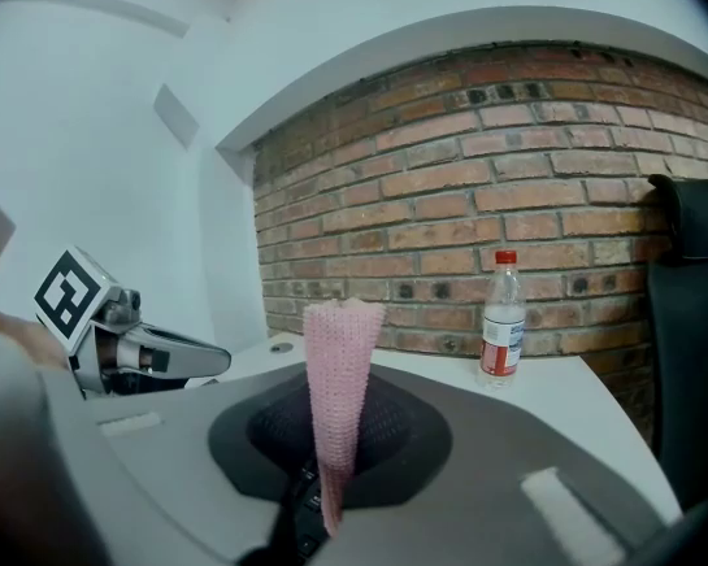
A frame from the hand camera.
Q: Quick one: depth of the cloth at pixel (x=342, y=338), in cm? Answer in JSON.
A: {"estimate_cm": 7.7}
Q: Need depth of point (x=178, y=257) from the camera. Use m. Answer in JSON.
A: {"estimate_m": 0.444}
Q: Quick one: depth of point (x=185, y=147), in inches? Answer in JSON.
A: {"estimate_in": 18.5}
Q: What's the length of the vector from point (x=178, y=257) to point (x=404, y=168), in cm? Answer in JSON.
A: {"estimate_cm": 65.6}
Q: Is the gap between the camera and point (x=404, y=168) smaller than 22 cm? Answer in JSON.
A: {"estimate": false}
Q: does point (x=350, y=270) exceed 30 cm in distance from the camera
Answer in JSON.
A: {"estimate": true}
